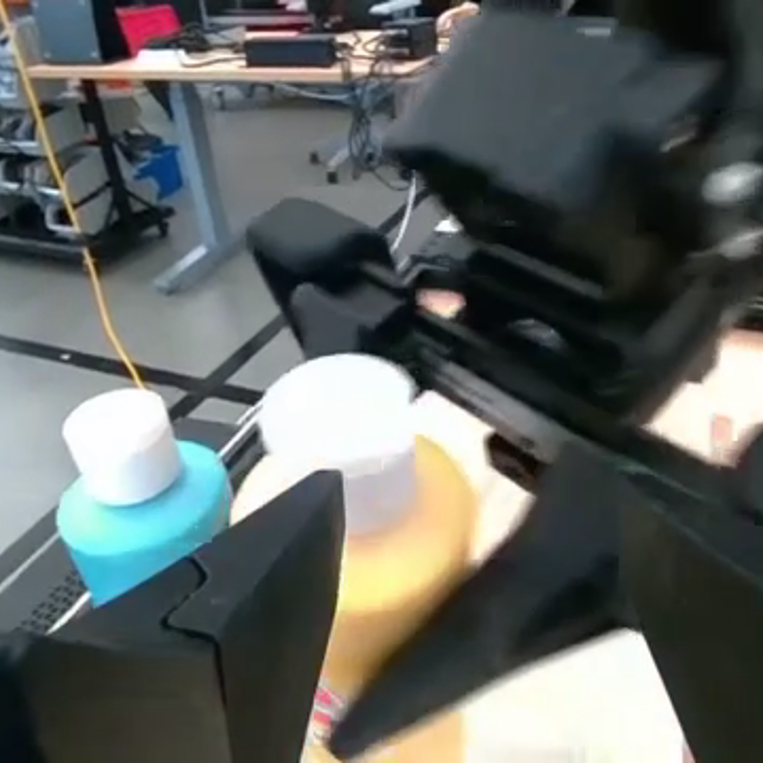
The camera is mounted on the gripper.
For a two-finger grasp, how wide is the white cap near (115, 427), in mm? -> 27 millimetres
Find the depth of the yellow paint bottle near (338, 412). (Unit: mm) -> 122 millimetres
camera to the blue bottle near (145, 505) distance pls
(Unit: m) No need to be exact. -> 0.19 metres
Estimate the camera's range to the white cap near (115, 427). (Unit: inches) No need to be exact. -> 7 inches
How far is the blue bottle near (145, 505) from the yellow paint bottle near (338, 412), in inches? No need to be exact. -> 4 inches
